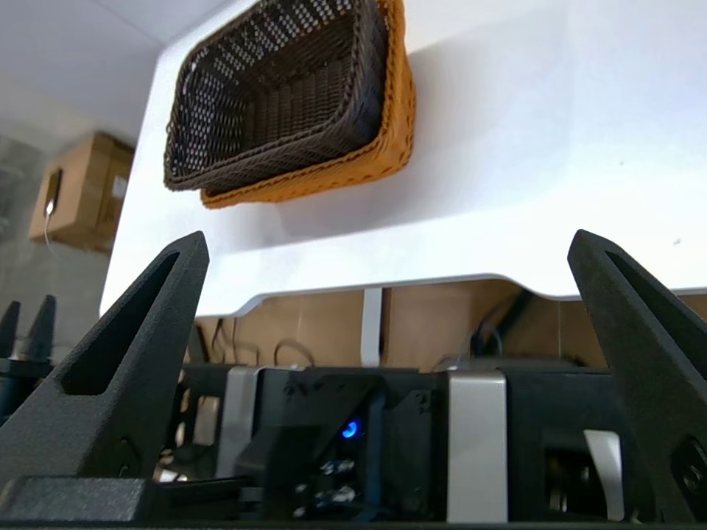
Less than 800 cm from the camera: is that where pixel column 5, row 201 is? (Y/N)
Y
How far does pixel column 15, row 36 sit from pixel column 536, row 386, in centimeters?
approximately 131.4 cm
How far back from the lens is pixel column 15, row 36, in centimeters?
approximately 107.1 cm
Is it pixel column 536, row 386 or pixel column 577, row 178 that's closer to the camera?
pixel column 536, row 386
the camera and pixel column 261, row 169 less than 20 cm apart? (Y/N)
N
